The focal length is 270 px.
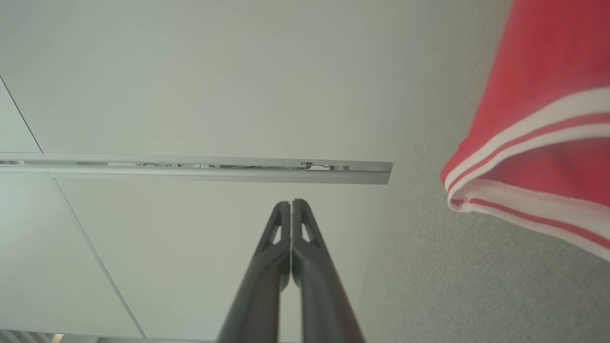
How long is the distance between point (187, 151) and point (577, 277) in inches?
30.29

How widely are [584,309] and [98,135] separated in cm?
93.1

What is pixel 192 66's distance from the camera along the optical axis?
620 mm

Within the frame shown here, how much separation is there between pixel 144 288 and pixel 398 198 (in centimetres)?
114.1

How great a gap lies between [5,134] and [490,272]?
113.7 cm

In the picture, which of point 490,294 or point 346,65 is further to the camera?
point 346,65

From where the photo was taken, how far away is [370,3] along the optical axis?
56.6 centimetres

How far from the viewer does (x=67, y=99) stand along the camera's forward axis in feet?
2.146

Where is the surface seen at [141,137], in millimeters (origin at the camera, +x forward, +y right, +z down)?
(713, -446, -95)

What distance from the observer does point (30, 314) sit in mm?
1213

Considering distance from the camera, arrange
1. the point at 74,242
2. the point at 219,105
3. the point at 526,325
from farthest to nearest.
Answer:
the point at 74,242
the point at 219,105
the point at 526,325

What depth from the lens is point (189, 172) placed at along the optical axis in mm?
773

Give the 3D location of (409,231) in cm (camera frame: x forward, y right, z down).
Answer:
(33.8, 12.9, 7.5)

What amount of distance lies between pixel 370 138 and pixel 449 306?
53.5 cm

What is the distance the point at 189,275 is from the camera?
1015 millimetres

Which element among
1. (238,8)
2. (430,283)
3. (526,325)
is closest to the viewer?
(526,325)

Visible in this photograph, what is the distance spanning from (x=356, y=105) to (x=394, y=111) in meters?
0.098

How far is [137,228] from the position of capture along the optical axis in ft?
2.901

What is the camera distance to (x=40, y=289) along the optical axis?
109.5cm

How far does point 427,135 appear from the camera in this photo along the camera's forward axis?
31.3 centimetres

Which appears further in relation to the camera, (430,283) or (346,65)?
(346,65)

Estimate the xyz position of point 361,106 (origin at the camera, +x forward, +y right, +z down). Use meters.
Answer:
(0.685, 0.138, -0.160)

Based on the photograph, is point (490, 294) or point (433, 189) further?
point (433, 189)
